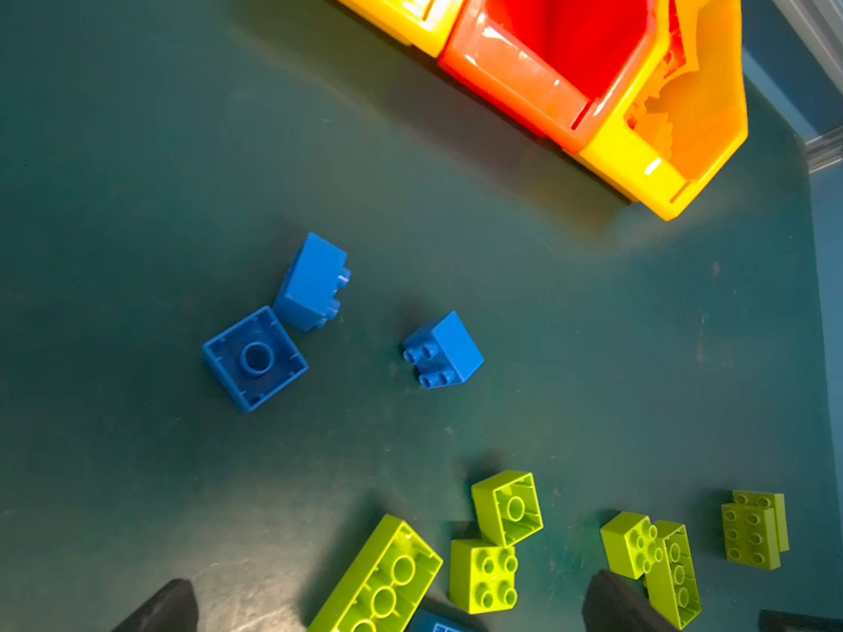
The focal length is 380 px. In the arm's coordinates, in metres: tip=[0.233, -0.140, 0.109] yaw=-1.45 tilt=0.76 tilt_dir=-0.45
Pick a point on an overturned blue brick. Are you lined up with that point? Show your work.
Overturned blue brick: at (254, 358)
Going straight down, the gripper lands at: (284, 512)
Error right in the image: about -0.020 m
Error up in the image: about 0.065 m
Image right, in the arm's axes = (cos(yaw), sin(yaw)) = (cos(-1.45), sin(-1.45)) = (0.121, -0.993)
Image up, in the arm's axes = (-sin(yaw), cos(yaw)) = (0.993, 0.121)
Move = error right * image right + error up * image up = -0.020 * (0.121, -0.993) + 0.065 * (0.993, 0.121) = (0.062, 0.028) m
Target = tip + move = (0.233, -0.140) + (0.062, 0.028) = (0.295, -0.112) m
Length of the move = sqrt(0.062^2 + 0.028^2) = 0.068 m
Lined up (within 0.02 m)? 0.068 >= 0.02, so no
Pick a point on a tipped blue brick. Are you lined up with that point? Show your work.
Tipped blue brick: at (313, 281)
Going straight down, the gripper lands at: (284, 512)
Error right in the image: about 0.002 m
Error up in the image: about 0.097 m
Image right, in the arm's axes = (cos(yaw), sin(yaw)) = (cos(-1.45), sin(-1.45)) = (0.121, -0.993)
Image up, in the arm's axes = (-sin(yaw), cos(yaw)) = (0.993, 0.121)
Move = error right * image right + error up * image up = 0.002 * (0.121, -0.993) + 0.097 * (0.993, 0.121) = (0.097, 0.010) m
Target = tip + move = (0.233, -0.140) + (0.097, 0.010) = (0.330, -0.130) m
Length of the move = sqrt(0.097^2 + 0.010^2) = 0.098 m
Lined up (within 0.02 m)? 0.098 >= 0.02, so no
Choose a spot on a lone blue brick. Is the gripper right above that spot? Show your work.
Lone blue brick: at (443, 349)
Going straight down, the gripper lands at: (284, 512)
Error right in the image: about 0.070 m
Error up in the image: about 0.074 m
Image right, in the arm's axes = (cos(yaw), sin(yaw)) = (cos(-1.45), sin(-1.45)) = (0.121, -0.993)
Image up, in the arm's axes = (-sin(yaw), cos(yaw)) = (0.993, 0.121)
Move = error right * image right + error up * image up = 0.070 * (0.121, -0.993) + 0.074 * (0.993, 0.121) = (0.082, -0.061) m
Target = tip + move = (0.233, -0.140) + (0.082, -0.061) = (0.315, -0.201) m
Length of the move = sqrt(0.082^2 + (-0.061)^2) = 0.102 m
Lined up (within 0.02 m)? 0.102 >= 0.02, so no
